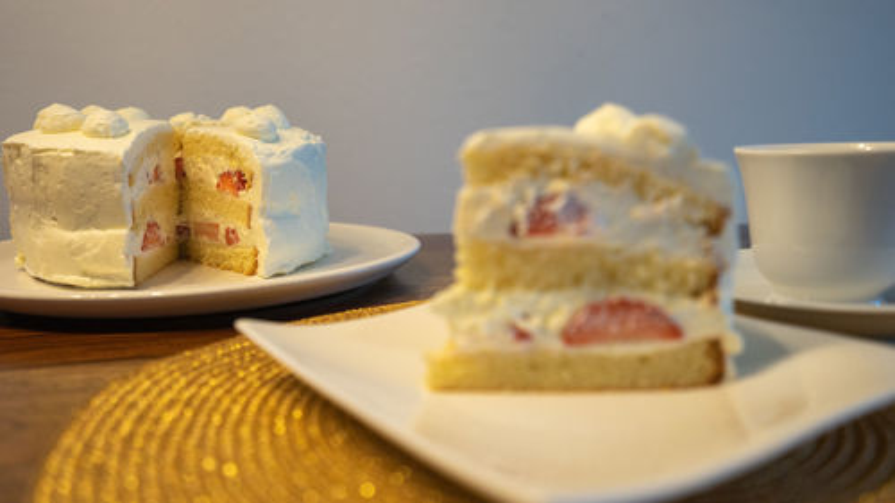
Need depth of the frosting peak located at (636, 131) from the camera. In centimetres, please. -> 35.7 centimetres or so.
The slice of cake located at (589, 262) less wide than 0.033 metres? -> Nope
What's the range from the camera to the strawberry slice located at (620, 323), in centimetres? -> 36.4 centimetres, roughly.
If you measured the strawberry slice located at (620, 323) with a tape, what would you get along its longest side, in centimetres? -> I'd put the strawberry slice located at (620, 323) at 3.1 centimetres.
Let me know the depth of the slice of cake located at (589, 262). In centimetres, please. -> The slice of cake located at (589, 262) sits about 36.3 centimetres away.
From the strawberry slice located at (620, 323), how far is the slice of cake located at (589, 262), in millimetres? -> The distance is about 20 millimetres.
